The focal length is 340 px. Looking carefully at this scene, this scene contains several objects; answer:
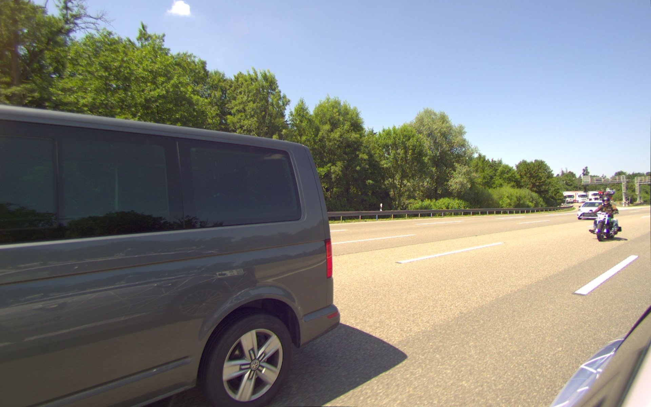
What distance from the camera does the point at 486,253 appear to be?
933cm

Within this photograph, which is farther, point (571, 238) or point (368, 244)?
point (571, 238)

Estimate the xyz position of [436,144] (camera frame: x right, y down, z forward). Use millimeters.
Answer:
(16679, -7624, 48523)

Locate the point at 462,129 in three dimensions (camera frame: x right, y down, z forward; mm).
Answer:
(20953, -10085, 50011)

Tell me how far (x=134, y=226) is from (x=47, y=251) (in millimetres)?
383

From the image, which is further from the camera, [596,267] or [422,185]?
[422,185]

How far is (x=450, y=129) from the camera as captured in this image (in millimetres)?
50968

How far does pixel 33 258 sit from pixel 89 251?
228 millimetres

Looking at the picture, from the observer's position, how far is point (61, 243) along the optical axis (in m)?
1.65

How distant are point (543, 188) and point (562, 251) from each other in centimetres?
7749

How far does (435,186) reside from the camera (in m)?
54.6

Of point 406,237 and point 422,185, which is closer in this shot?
point 406,237

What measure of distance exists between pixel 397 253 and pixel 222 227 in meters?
7.60

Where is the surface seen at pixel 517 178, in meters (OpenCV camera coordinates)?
(41.23, -4.35, 70.81)

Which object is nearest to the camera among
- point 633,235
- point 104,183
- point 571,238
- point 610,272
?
point 104,183

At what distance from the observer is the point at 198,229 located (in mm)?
2081

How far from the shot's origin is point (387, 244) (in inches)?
439

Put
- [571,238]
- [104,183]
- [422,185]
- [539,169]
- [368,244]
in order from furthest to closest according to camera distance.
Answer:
[539,169], [422,185], [571,238], [368,244], [104,183]

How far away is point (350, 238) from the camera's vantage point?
13276mm

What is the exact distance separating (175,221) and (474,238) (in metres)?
12.9

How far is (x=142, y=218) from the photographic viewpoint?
1956 millimetres

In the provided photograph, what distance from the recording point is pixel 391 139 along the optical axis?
1417 inches

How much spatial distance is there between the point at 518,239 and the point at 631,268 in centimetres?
502
